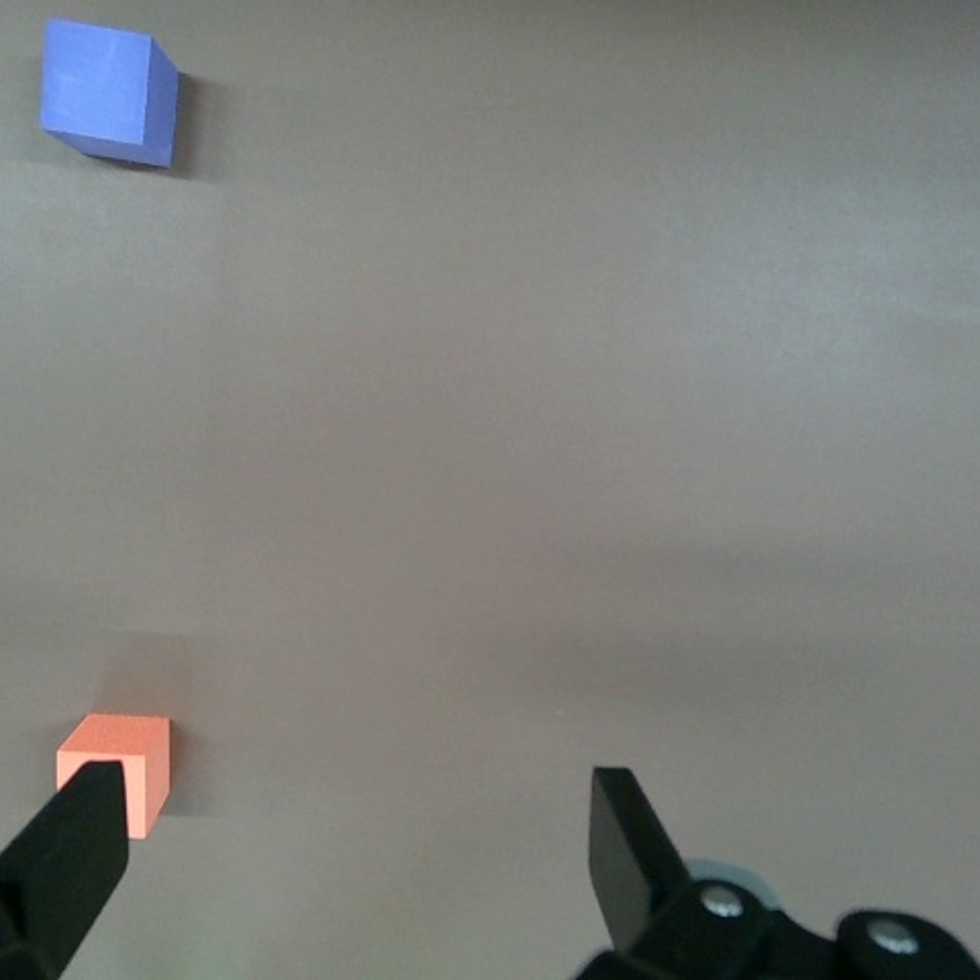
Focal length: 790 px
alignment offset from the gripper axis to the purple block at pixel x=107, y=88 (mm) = left by 166, up by 259
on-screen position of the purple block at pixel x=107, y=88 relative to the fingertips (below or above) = above
